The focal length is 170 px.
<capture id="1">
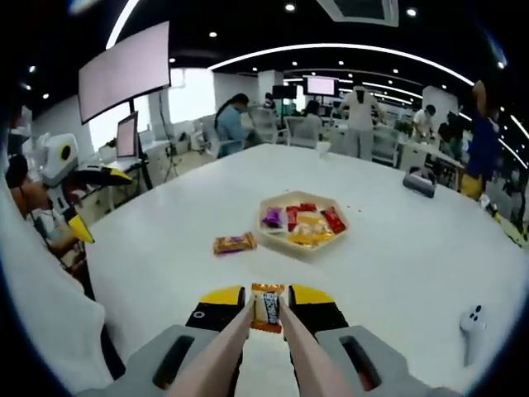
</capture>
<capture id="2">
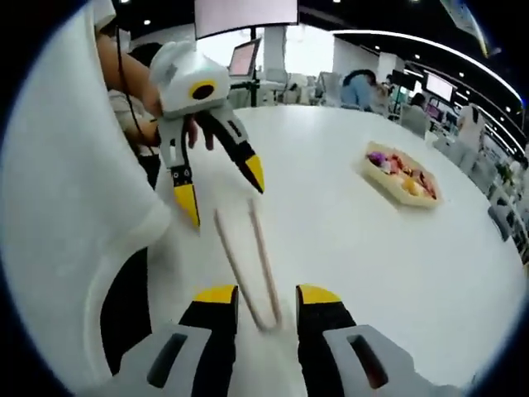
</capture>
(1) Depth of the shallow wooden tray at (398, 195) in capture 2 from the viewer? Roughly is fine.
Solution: approximately 232 mm
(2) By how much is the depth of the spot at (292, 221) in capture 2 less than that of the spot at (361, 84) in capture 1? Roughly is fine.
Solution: 1450 mm
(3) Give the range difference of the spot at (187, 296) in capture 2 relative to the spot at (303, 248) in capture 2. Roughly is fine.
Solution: approximately -45 mm
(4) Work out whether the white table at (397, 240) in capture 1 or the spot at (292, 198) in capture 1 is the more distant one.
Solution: the spot at (292, 198) in capture 1
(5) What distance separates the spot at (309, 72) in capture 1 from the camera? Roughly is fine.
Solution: approximately 4839 mm
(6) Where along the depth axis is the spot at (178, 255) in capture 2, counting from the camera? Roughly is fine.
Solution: approximately 168 mm
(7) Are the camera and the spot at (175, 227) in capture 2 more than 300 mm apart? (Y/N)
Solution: N
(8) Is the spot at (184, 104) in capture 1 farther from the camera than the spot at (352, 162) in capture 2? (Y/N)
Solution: Y
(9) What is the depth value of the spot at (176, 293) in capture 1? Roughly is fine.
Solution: approximately 242 mm
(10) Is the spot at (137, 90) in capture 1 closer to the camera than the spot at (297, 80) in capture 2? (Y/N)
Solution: Y
